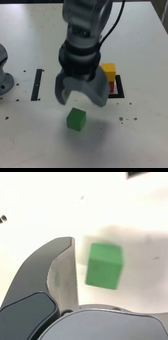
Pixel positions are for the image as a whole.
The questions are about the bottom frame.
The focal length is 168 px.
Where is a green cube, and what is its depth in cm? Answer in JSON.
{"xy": [104, 265], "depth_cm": 19.2}
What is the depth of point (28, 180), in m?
0.20
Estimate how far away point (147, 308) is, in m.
0.27
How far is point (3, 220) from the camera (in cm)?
23.0
